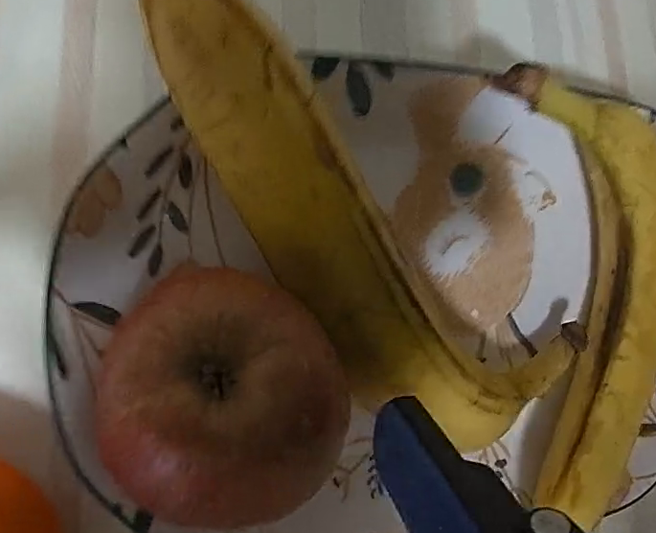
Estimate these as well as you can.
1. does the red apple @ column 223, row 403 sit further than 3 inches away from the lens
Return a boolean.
True
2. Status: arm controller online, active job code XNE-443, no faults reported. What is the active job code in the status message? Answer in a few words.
XNE-443
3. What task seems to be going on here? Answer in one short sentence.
A gripper seems to be picking up or placing fruit on a plate.
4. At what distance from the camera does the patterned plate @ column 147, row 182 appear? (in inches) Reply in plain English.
Approximately 6.1 inches.
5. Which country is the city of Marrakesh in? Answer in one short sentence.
Marrakesh is in Morocco.
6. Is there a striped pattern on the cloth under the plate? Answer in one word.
Yes
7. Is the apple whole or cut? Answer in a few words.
Whole and uncut
